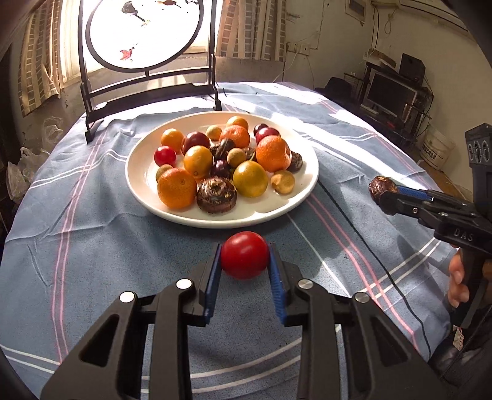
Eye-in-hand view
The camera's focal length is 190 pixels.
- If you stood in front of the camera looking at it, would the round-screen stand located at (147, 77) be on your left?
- No
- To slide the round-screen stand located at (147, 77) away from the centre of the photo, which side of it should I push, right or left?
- Right
